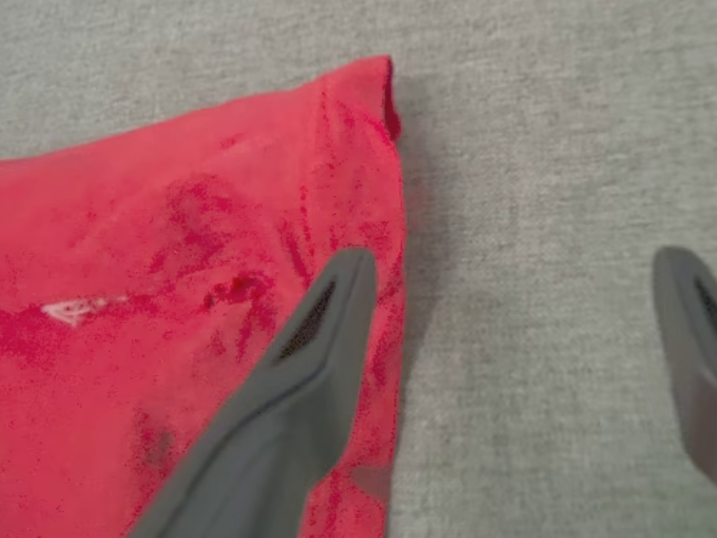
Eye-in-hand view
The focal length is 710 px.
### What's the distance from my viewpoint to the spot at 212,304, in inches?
about 6 inches

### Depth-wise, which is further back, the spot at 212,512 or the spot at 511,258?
the spot at 511,258

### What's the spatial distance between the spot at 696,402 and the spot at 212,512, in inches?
about 2 inches

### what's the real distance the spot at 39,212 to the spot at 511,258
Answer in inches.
about 4 inches

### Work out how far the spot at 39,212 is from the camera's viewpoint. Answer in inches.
about 6 inches

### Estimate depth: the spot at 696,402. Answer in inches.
about 3 inches

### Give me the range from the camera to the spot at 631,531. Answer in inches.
about 4 inches

